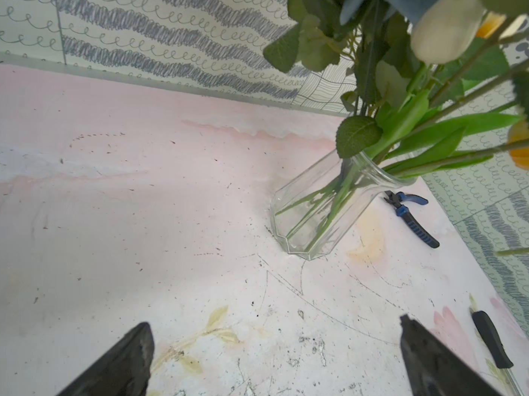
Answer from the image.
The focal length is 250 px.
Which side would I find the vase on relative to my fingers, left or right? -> right
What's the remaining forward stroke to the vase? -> ~20.1 centimetres
